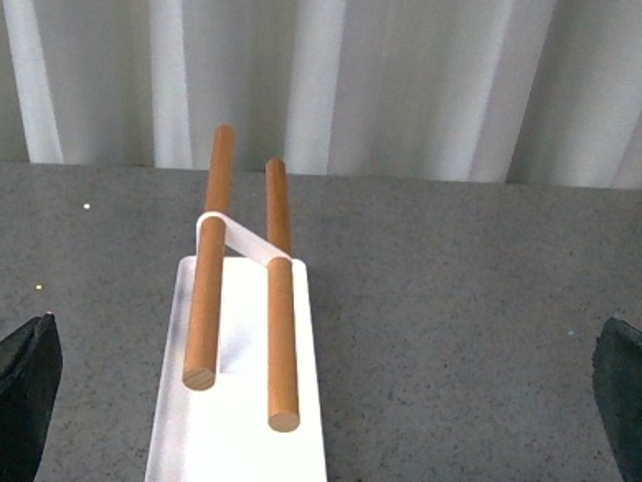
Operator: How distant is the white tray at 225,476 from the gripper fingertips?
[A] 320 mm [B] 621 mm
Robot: [A] 320 mm
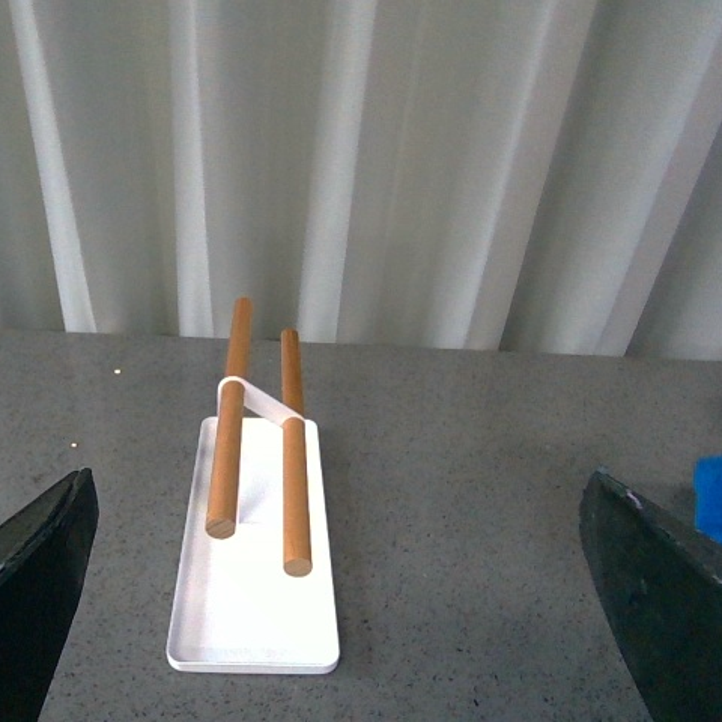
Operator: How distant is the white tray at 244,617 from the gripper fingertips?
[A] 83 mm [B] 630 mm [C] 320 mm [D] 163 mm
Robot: [C] 320 mm
